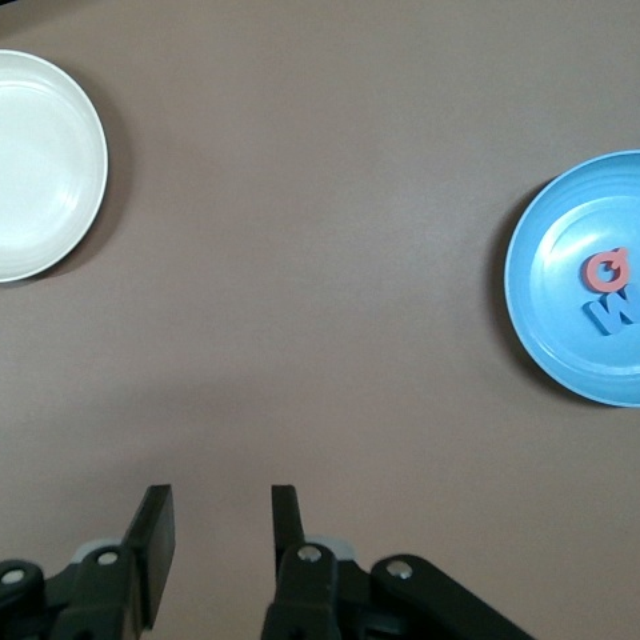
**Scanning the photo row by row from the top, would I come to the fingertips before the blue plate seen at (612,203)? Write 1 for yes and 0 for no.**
0

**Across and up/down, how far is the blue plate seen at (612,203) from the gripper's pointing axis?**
30.1 cm right, 12.6 cm up

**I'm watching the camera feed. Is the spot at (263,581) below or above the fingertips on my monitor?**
below

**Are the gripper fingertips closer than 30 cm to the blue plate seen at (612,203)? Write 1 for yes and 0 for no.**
0

